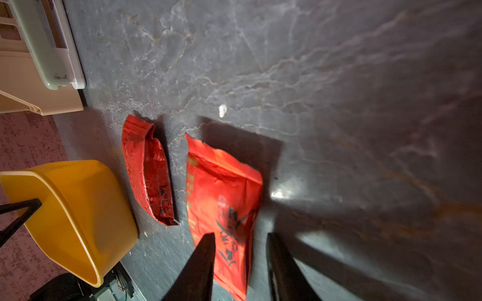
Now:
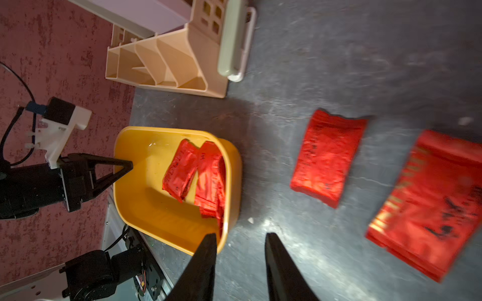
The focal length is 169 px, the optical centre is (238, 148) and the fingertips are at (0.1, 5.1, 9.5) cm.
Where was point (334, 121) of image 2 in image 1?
[138, 129]
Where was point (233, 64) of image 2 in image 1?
[50, 73]
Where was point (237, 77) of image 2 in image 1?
[76, 84]
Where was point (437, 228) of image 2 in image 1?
[224, 253]
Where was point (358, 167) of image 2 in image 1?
[176, 178]
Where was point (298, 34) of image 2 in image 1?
[89, 12]
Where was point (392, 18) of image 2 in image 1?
out of view
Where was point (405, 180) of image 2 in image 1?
[188, 200]
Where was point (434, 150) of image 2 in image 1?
[199, 159]
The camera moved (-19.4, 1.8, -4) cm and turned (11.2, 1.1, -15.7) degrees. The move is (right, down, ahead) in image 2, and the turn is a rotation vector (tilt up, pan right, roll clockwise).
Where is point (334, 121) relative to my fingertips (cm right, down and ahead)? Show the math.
Same point in image 1: (138, 129)
Lens distortion: small
With the camera's turn undone = (138, 129) rotated by (-11.2, -1.1, 15.7) degrees = (140, 135)
Shift in x = 140 - 334 = -194 px
Pixels from centre = 140 - 238 = -98 px
Depth = (focal length * move right - pixels from centre * move ahead) / shift = (169 * (-19.4) - (-98) * (-4)) / (-194) = (-3278.6 - 392) / (-194) = -3670.6 / (-194) = 18.9 cm
Right of the camera = (x - centre x) * depth / focal length = (334 - 238) * 18.9 / 169 = 10.7 cm
Down from the camera = (y - centre y) * depth / focal length = (121 - 148) * 18.9 / 169 = -3.0 cm
From the fingertips = (right, down, depth) - fingertips = (10.7, -3.0, 18.9) - (0.1, 5.1, 9.5) = (10.6, -8.1, 9.4) cm
Between the fingers? no
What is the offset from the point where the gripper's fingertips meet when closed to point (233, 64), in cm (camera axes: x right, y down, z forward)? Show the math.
Same point in image 1: (50, 73)
Lens distortion: small
With the camera's turn undone = (50, 73) rotated by (-11.2, -1.1, 15.7) degrees = (81, 65)
Shift in x = 81 - 233 = -152 px
Pixels from centre = 81 - 238 = -157 px
Depth = (focal length * move right - pixels from centre * move ahead) / shift = (169 * (-19.4) - (-157) * (-4)) / (-152) = (-3278.6 - 628) / (-152) = -3906.6 / (-152) = 25.7 cm
Right of the camera: about -0.8 cm
Down from the camera: about -12.0 cm
From the fingertips = (right, down, depth) - fingertips = (-0.8, -12.0, 25.7) - (0.1, 5.1, 9.5) = (-0.9, -17.1, 16.2) cm
Between the fingers? no
